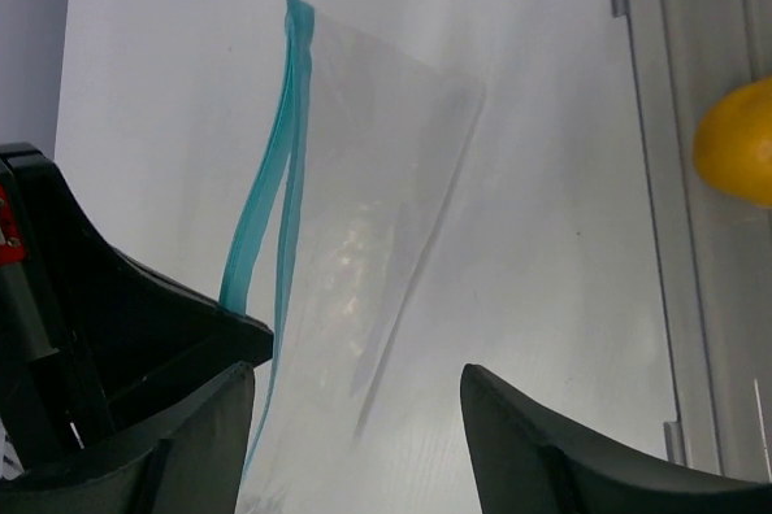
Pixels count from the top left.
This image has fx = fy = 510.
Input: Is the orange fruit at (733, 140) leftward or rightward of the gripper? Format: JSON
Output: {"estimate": "right"}
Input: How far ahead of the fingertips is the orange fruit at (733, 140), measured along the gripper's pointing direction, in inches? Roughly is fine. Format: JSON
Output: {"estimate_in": 5}
